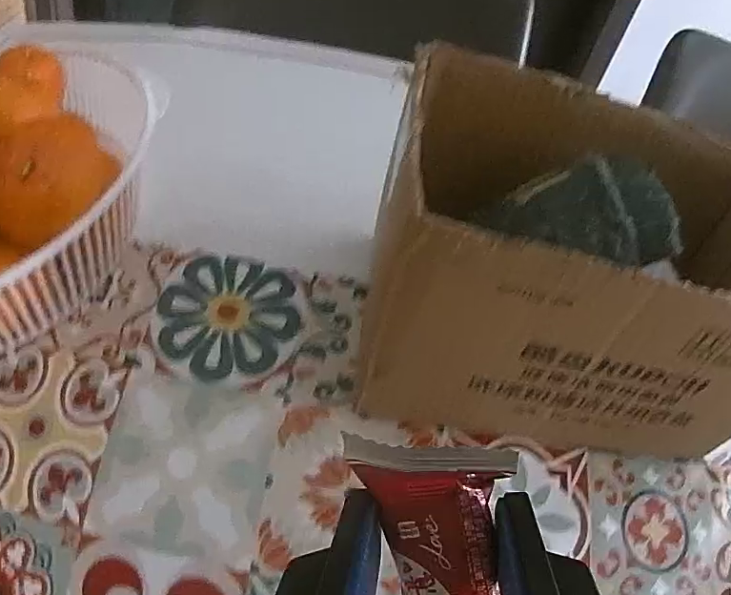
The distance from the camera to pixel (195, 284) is 36.9 centimeters.
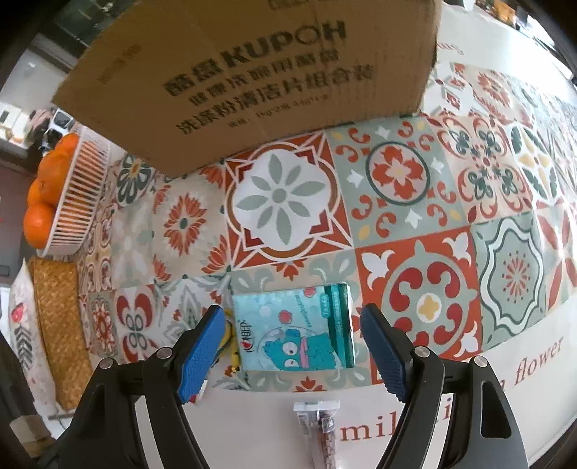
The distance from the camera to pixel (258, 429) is 14.6 centimeters.
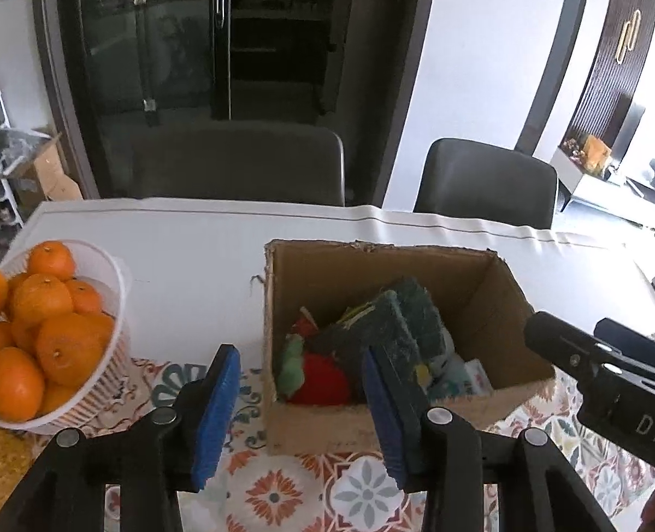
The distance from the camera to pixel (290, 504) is 26.6 centimeters.
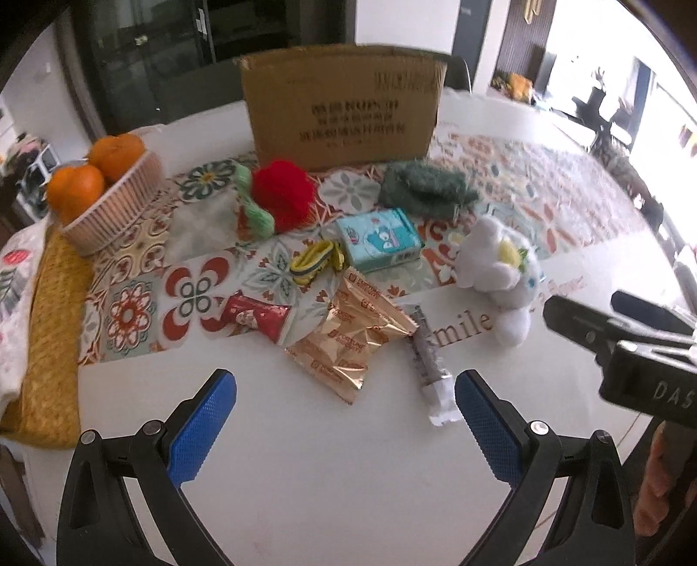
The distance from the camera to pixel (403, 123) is 28.3 centimeters.
